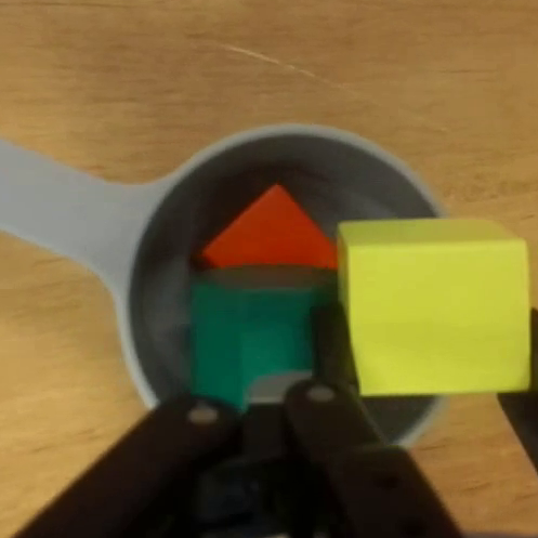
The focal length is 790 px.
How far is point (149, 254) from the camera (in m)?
0.203
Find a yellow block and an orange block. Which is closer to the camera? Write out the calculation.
Yellow block: pixel (433, 272), depth ≈ 15.4 cm
Orange block: pixel (274, 237), depth ≈ 20.9 cm
Comparison: 15.4 < 20.9
Answer: yellow block
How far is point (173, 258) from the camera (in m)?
0.230
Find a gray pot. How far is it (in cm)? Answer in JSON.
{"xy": [130, 228], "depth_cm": 17.8}
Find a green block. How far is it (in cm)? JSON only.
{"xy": [256, 302], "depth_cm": 18.2}
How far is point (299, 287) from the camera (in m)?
0.183
